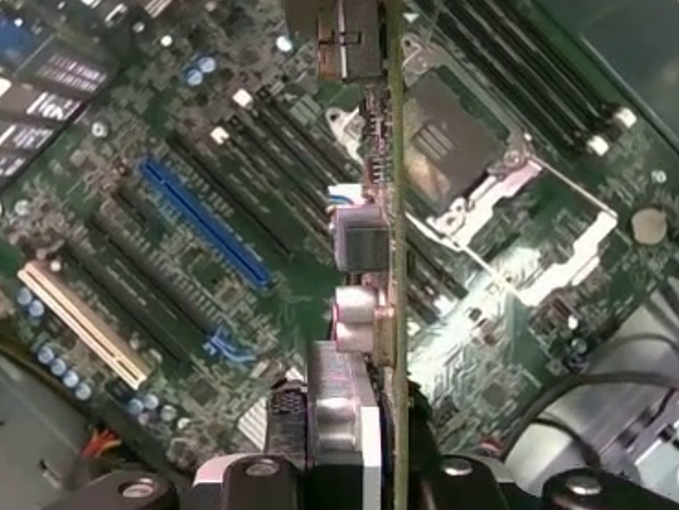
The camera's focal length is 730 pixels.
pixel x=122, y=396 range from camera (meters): 0.39
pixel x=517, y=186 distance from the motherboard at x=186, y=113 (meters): 0.18
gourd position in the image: Not in the image
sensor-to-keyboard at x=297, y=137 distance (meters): Can't see any keyboard
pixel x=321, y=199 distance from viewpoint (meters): 0.38
